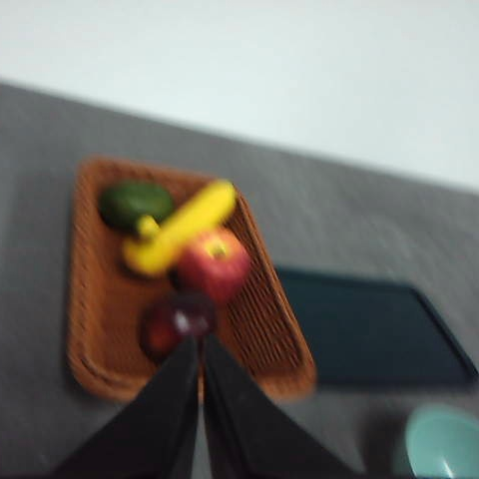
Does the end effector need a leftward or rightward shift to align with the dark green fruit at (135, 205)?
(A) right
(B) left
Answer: B
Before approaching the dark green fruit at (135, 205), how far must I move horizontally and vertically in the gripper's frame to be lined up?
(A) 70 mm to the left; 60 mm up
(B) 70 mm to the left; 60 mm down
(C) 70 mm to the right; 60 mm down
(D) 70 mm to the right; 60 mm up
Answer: B
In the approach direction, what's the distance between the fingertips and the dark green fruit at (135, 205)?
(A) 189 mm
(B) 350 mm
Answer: B
